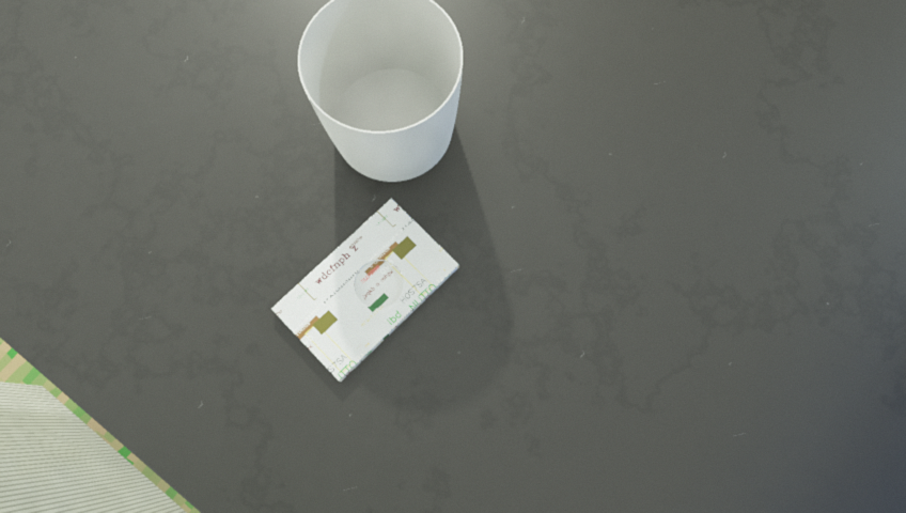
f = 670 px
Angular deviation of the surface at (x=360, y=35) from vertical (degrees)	3
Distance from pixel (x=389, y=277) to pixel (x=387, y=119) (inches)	5
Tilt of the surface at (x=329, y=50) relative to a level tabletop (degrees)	87
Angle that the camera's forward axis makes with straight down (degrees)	14
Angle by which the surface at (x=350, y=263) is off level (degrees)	0
